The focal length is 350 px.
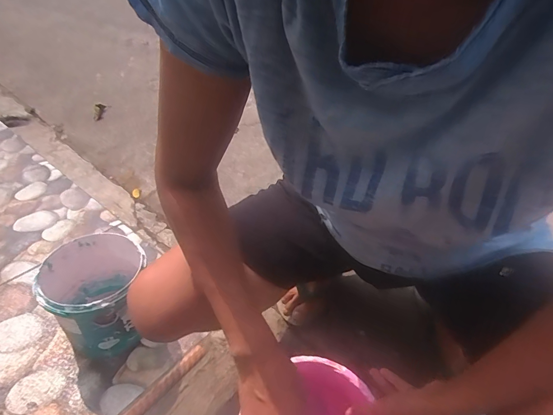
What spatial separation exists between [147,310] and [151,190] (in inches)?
25.30

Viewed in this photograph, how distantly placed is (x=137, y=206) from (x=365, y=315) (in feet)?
2.142

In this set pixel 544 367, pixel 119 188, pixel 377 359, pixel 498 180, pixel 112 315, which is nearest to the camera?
pixel 498 180

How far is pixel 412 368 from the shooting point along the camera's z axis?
2.077 feet

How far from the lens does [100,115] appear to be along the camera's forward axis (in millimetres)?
1261

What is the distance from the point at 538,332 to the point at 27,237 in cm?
99.2

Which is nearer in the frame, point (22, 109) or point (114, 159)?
point (114, 159)

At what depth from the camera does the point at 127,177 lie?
1045 mm

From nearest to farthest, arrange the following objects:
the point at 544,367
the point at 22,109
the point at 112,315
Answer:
the point at 544,367, the point at 112,315, the point at 22,109

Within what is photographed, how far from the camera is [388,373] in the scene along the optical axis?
18.58 inches

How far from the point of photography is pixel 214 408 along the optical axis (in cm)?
60.6

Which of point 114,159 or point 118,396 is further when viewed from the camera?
point 114,159

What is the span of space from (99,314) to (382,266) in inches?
17.22

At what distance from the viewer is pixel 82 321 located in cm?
53.9

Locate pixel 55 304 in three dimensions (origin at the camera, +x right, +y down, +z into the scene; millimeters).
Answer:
(-327, 144, 515)

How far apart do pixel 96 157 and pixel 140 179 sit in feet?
0.722

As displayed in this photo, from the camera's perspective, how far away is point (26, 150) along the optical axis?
3.690ft

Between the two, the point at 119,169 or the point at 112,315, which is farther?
the point at 119,169

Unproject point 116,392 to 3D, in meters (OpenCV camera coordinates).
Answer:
(-0.268, 0.308, 0.581)

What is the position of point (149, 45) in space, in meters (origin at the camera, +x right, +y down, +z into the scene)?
(-0.604, -0.772, 1.659)

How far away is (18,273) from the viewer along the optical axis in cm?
75.5

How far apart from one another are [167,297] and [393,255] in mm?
288

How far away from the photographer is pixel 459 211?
0.253 m
